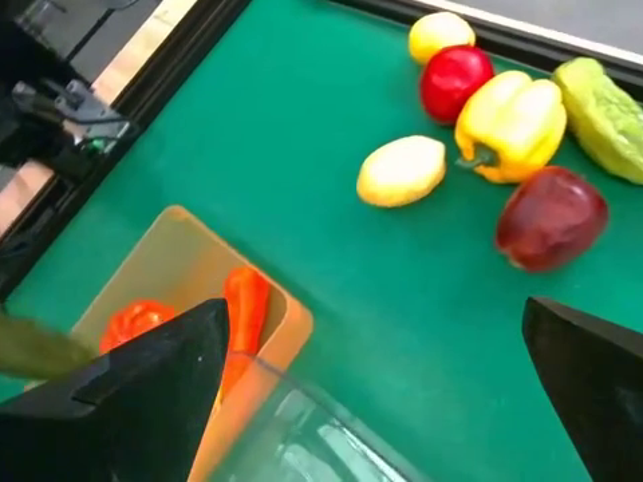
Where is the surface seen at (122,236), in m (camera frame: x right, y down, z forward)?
(-0.248, -0.006, 0.555)

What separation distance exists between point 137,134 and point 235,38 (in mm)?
191

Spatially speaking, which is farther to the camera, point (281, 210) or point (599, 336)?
point (281, 210)

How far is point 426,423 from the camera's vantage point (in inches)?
13.11

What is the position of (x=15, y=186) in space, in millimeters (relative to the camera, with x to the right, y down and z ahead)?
(-466, -83, 683)

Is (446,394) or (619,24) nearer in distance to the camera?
(446,394)

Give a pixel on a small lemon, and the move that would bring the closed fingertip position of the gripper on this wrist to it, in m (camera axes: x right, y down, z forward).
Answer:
[444, 32], offset (0.099, -0.215, 0.295)

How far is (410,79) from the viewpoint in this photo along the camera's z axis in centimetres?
46.0

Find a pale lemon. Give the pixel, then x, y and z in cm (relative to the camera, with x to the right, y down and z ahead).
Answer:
(402,170), at (6.9, -5.9, 36.6)

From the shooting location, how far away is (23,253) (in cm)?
59.1

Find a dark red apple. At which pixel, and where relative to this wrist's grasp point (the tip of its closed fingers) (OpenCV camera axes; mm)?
[553, 218], offset (144, -34, 183)

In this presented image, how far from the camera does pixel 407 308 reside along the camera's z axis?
14.65 inches

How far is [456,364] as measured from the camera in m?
0.34

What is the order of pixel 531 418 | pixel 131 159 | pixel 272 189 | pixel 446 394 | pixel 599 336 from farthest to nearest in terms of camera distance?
1. pixel 131 159
2. pixel 272 189
3. pixel 446 394
4. pixel 531 418
5. pixel 599 336

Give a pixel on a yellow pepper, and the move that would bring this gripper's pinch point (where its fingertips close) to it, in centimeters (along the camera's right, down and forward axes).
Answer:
[516,123], offset (13.0, -10.7, 21.1)

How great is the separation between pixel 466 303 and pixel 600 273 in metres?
0.10

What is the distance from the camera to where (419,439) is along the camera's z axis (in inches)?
13.03

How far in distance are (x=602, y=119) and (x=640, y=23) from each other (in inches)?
52.92

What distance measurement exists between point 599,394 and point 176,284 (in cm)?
43.8

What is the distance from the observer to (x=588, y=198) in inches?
11.50

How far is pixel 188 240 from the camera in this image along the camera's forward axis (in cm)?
45.4
